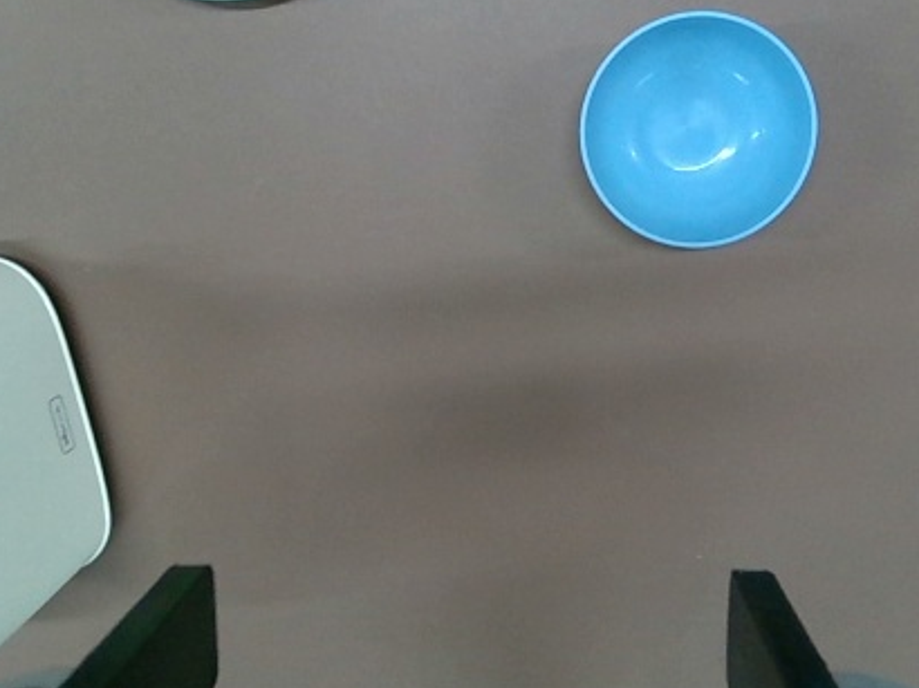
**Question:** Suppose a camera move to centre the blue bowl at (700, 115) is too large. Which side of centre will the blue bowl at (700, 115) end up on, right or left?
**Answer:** left

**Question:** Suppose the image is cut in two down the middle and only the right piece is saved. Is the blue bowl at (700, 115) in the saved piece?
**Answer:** yes

